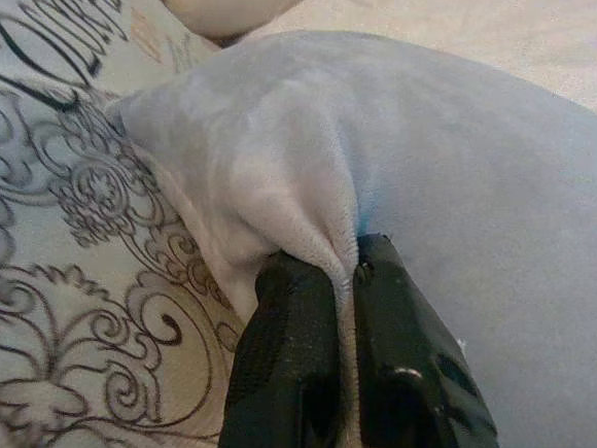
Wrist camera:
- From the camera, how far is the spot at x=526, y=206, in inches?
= 4.4
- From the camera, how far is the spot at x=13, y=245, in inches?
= 5.2
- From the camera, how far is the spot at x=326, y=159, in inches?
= 3.9
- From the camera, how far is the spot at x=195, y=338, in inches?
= 6.6
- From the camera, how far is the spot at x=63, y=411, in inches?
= 4.3
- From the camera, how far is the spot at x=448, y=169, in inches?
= 4.7
